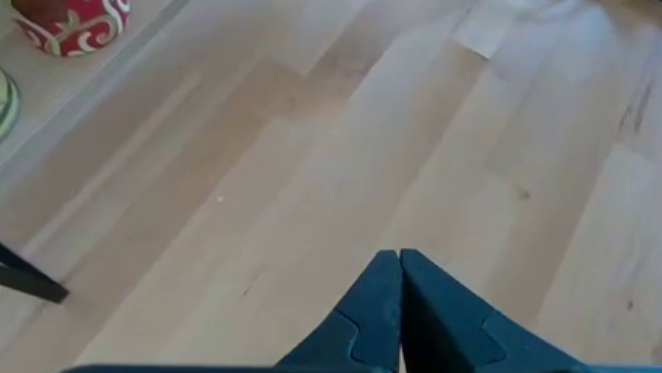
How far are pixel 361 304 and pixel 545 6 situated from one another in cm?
53.7

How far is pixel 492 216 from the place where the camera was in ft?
1.343

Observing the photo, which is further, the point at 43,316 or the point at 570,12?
the point at 570,12

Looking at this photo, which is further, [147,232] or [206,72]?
[206,72]

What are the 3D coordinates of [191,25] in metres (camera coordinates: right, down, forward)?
(-0.139, -0.160, 0.479)

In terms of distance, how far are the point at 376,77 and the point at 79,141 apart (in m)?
0.276

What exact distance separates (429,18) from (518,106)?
0.436ft

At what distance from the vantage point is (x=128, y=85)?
0.448 m

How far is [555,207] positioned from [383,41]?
23.1 cm

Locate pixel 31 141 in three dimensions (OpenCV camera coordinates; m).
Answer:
(-0.164, -0.025, 0.265)

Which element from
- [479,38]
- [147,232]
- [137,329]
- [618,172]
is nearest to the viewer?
[137,329]

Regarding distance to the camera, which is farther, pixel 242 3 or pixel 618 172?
pixel 242 3

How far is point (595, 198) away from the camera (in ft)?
1.376

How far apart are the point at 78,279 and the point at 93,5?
217 mm

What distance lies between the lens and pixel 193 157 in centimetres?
42.2

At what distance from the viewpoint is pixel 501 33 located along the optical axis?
492 millimetres

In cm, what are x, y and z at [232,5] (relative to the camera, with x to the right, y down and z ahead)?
(-10.1, -18.6, 49.1)

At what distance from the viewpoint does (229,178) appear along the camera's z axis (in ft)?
1.362

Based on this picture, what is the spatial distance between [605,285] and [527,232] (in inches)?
2.99

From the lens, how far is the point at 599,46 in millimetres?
491

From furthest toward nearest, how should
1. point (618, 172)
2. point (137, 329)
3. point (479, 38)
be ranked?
1. point (479, 38)
2. point (618, 172)
3. point (137, 329)

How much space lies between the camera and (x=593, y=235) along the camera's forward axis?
40.6 cm

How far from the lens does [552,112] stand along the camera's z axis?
45.5 cm
